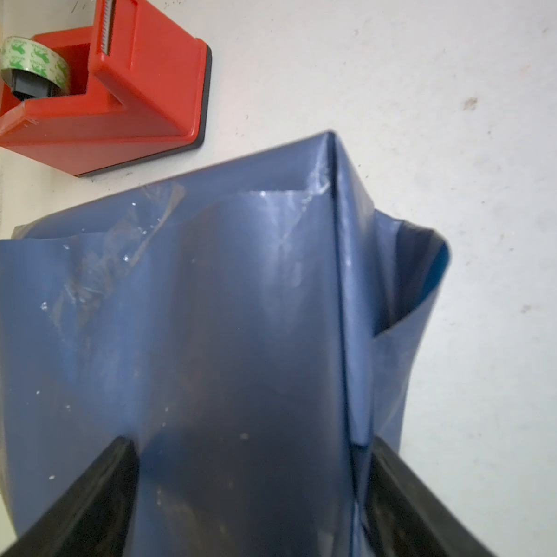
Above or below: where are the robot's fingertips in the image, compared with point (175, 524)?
Above
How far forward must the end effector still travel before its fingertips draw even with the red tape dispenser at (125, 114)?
5.4 inches
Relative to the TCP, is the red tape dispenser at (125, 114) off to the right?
No
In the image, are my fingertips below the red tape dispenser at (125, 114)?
Yes
